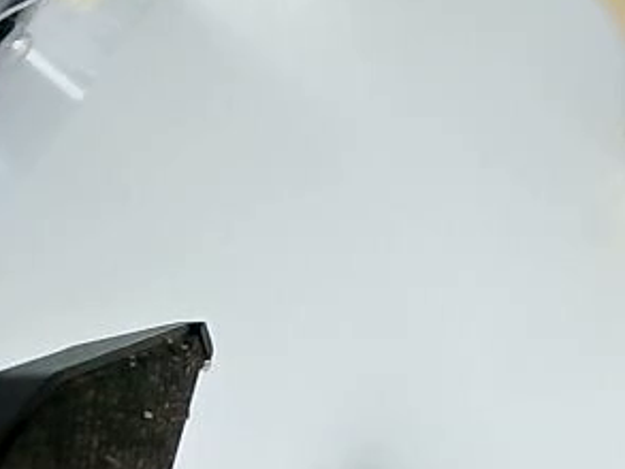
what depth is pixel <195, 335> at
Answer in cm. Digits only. 10.2
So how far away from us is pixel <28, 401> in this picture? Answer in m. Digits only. 0.070
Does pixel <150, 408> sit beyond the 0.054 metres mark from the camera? yes
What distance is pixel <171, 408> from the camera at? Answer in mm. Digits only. 93
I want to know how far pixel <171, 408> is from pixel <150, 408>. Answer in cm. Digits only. 0.6
